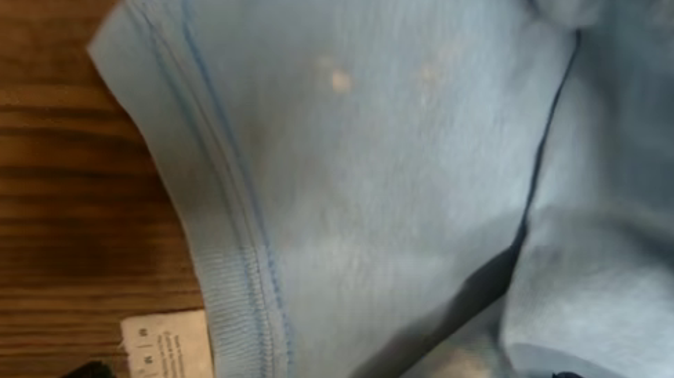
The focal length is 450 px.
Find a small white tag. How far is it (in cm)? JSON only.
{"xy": [165, 337], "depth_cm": 12.6}
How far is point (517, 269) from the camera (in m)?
0.12
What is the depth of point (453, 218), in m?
0.13
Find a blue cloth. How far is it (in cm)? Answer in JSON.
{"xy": [408, 130], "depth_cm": 12.1}
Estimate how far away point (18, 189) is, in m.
0.11
